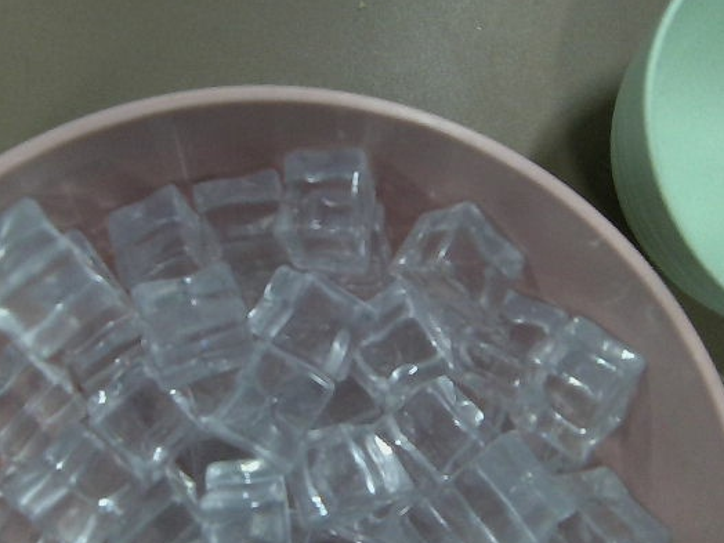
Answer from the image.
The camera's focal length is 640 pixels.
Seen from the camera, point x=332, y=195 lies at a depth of 15.3 cm.
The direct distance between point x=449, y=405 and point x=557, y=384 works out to 2.7 cm.
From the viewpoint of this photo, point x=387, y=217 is 16.3 cm away.
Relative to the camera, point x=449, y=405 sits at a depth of 16.6 cm.
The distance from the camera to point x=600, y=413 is 15.2 cm.
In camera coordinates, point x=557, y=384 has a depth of 15.6 cm.
